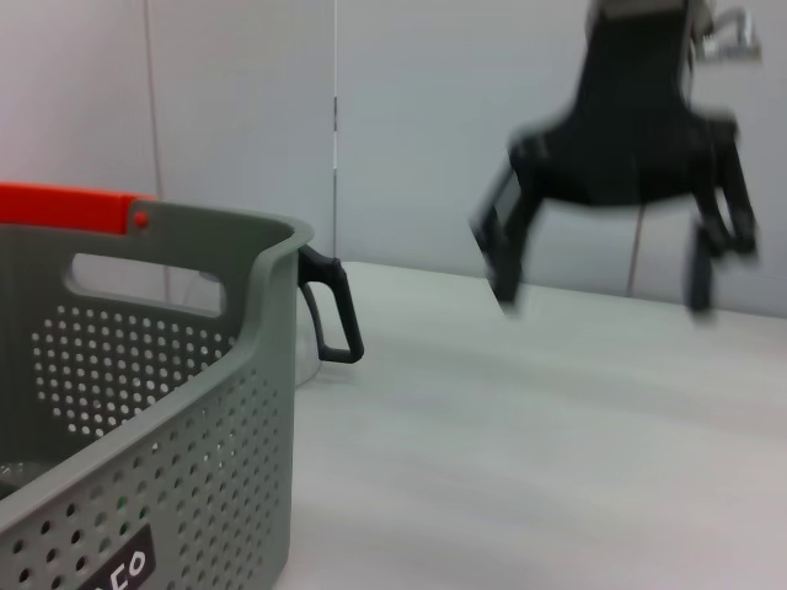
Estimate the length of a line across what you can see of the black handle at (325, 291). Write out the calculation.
True size ≈ 10.4 cm
Endpoints: (314, 249), (345, 363)
Size in pixels = √((345 - 314)² + (363 - 249)²) = 118 px
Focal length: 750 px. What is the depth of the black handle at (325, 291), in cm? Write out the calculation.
Depth = focal length × true size / size in pixels = 750 × 10.4 / 118 = 66.1 cm
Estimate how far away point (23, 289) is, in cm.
46.4
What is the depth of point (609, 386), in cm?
65.0
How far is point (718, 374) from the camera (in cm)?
68.3
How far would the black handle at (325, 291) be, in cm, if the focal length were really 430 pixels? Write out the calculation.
Depth = focal length × true size / size in pixels = 430 × 10.4 / 118 = 37.9 cm
